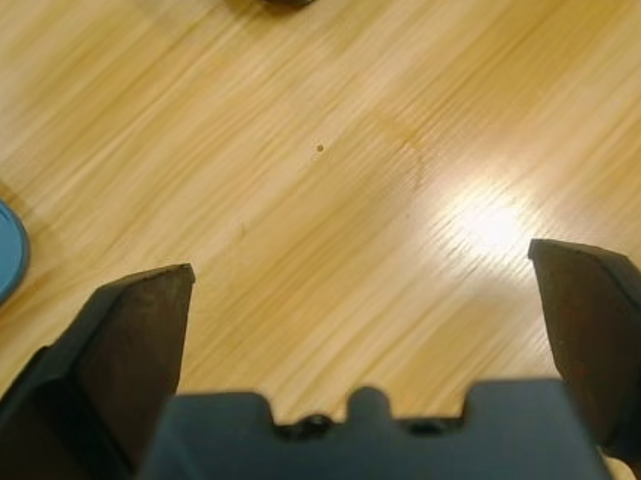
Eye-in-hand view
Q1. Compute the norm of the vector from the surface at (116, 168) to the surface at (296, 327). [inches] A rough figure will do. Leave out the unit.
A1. 6

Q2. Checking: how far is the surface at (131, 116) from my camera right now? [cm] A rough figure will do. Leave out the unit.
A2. 29

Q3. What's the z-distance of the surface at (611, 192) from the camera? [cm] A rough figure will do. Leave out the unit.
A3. 28

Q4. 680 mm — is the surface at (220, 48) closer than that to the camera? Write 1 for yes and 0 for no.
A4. 1

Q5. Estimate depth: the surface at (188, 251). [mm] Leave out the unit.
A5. 278

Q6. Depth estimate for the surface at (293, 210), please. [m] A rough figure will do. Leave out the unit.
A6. 0.28

